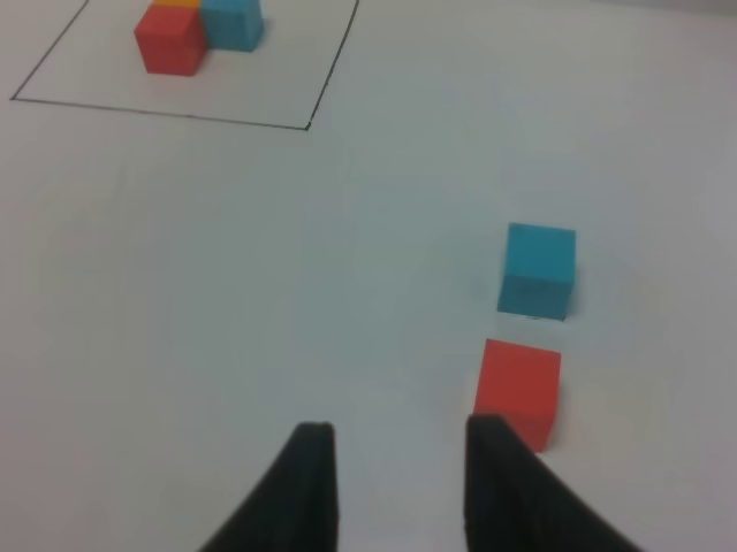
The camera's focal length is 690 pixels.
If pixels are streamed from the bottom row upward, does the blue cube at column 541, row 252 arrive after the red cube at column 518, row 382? yes
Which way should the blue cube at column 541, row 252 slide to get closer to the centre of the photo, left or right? left
